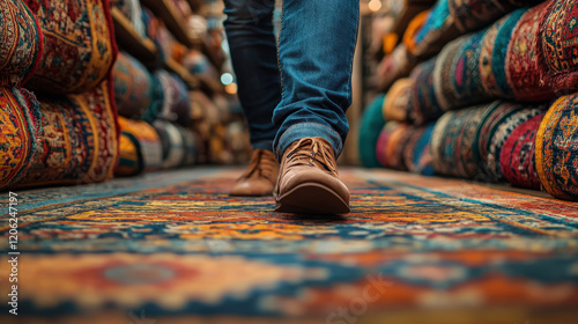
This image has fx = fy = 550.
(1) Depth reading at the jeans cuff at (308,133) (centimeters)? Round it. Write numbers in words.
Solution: eighty-four centimetres
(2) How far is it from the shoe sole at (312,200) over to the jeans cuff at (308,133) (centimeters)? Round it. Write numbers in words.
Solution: thirteen centimetres
